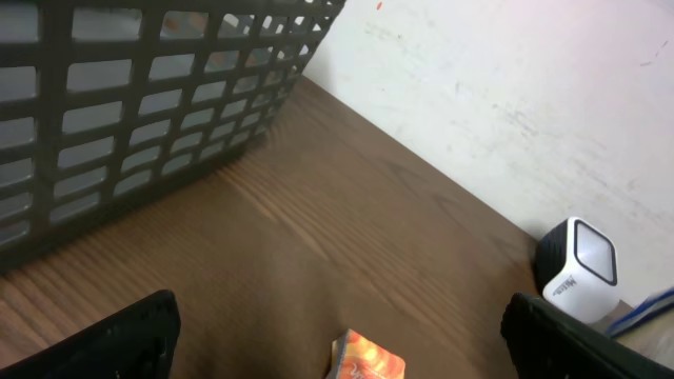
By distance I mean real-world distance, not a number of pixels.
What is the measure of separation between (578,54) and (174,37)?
1.748ft

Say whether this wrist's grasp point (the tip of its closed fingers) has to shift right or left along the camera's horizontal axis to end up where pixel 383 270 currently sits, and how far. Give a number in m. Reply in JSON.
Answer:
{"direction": "right", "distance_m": 0.046}

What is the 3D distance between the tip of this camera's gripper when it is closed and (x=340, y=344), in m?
0.188

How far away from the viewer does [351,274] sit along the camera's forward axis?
0.325 metres

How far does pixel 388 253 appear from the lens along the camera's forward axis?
1.229 feet

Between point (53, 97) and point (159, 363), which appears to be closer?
point (159, 363)

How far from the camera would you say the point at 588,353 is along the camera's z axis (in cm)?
6.5

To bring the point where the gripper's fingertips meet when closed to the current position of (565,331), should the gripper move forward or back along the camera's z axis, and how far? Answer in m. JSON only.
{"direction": "back", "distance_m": 0.023}

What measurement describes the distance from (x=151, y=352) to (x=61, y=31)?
0.108m

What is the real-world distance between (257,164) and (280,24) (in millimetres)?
172

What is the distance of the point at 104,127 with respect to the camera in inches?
6.29

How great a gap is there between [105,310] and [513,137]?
0.563 meters

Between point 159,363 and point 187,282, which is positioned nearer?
point 159,363

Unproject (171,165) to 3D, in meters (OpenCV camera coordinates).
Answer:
(-0.121, -0.017, 0.245)

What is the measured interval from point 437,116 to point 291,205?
13.30 inches

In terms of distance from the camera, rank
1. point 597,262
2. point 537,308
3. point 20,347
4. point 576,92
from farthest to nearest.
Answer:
point 576,92, point 597,262, point 20,347, point 537,308

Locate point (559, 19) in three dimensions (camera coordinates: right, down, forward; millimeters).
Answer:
(302, -235, 465)

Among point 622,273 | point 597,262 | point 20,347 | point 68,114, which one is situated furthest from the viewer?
point 622,273

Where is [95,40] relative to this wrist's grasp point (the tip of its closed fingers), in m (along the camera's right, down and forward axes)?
(-0.090, -0.089, 0.030)

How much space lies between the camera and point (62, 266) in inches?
8.28

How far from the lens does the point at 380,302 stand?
1.042 feet

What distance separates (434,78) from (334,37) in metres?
0.183

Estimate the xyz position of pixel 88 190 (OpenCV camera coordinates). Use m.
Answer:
(-0.139, 0.000, 0.187)

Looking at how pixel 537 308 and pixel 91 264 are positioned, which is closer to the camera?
pixel 537 308

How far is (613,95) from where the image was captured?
478 millimetres

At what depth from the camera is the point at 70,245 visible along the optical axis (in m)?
0.220

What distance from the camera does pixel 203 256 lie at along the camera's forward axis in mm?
263
